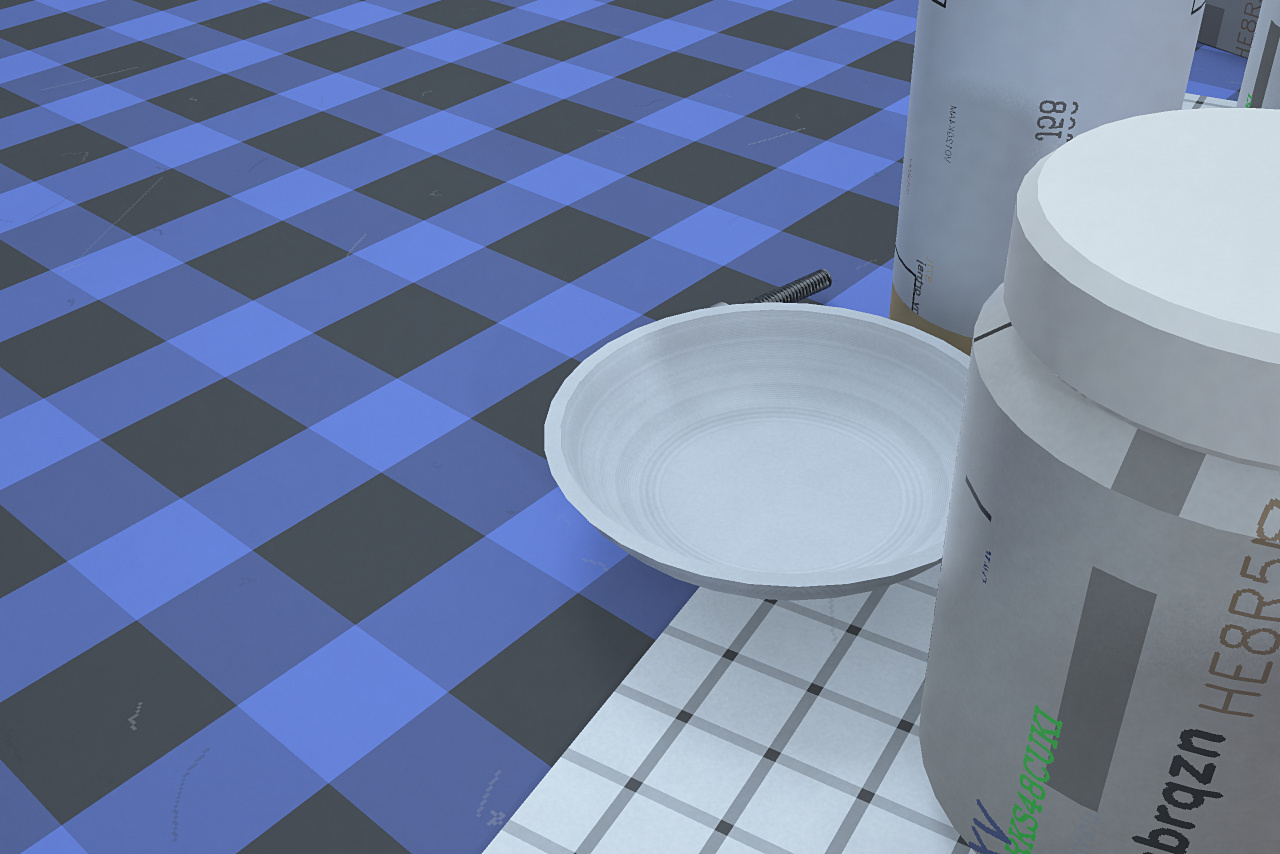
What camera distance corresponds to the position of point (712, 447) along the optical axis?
0.847 ft

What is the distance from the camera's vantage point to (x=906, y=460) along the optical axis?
25.2cm

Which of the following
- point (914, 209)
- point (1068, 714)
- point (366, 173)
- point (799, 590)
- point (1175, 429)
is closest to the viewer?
point (1175, 429)

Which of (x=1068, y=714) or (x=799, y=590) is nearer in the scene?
(x=1068, y=714)

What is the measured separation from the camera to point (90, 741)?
20.8cm

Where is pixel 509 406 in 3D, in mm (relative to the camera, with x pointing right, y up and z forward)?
(-28, 4, 281)

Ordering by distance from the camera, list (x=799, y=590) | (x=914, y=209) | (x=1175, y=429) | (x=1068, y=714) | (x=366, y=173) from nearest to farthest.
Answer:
(x=1175, y=429) < (x=1068, y=714) < (x=799, y=590) < (x=914, y=209) < (x=366, y=173)

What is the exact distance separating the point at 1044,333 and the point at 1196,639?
0.036 metres

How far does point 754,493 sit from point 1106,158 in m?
0.110

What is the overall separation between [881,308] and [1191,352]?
0.188 meters

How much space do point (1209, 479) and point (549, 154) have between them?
0.935 feet

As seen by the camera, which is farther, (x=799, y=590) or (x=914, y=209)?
(x=914, y=209)

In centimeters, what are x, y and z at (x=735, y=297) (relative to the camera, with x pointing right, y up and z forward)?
(2.3, 3.1, 31.6)

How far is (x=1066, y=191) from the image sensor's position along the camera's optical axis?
0.144 metres

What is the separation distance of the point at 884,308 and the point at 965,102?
0.073m

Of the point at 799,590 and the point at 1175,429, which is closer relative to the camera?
the point at 1175,429

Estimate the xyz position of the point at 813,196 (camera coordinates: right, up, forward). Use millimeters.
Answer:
(48, 64, 359)

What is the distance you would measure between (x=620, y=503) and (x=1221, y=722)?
12.0cm

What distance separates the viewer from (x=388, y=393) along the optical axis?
0.286m

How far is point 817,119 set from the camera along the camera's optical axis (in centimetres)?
40.3

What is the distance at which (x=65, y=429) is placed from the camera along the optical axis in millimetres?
278

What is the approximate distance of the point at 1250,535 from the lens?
12.7 centimetres

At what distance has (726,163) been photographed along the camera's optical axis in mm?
378
